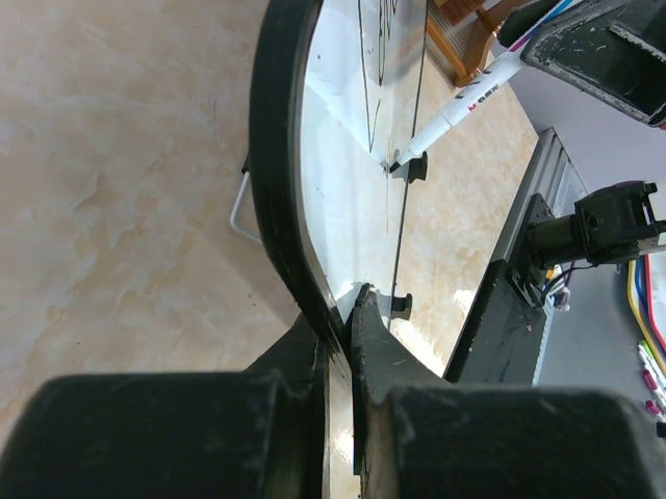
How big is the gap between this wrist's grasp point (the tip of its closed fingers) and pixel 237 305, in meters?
0.139

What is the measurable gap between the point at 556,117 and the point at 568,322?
387mm

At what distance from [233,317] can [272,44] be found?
0.722 ft

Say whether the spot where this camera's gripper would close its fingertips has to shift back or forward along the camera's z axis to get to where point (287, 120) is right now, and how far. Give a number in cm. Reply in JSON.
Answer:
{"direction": "back", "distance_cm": 8.1}

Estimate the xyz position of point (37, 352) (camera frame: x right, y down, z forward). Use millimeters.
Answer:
(-146, 50, 196)

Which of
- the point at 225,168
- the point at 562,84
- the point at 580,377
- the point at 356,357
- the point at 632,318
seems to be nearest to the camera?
the point at 356,357

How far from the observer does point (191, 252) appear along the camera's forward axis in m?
0.257

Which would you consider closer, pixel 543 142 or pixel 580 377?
pixel 580 377

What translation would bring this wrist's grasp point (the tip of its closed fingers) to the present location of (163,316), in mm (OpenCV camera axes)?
(-103, 20, 88)

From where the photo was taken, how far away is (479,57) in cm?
53.7

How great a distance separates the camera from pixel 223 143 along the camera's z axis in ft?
0.953

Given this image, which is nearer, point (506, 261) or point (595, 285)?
point (506, 261)

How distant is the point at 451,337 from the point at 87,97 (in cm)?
36.5

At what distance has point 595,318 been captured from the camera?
2.218 ft

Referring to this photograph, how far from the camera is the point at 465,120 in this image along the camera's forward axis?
544 millimetres

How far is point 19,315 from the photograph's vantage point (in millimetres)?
194

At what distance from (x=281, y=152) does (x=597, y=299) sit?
0.791m

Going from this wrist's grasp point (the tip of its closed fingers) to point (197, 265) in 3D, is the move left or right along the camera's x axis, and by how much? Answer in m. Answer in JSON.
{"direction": "left", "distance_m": 0.091}

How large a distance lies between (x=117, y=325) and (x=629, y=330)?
0.883 meters

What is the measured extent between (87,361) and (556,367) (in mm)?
550

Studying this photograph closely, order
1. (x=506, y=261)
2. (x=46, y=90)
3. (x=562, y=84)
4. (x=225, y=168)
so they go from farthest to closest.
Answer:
(x=562, y=84) → (x=506, y=261) → (x=225, y=168) → (x=46, y=90)

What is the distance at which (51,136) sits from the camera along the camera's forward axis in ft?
0.724

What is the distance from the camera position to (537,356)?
20.09 inches

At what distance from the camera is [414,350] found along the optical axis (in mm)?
374

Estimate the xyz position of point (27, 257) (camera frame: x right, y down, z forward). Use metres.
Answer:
(-0.156, 0.004, 0.202)

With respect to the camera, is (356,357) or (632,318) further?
(632,318)

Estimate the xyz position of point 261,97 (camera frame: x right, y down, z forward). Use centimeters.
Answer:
(-1.3, -2.6, 6.8)
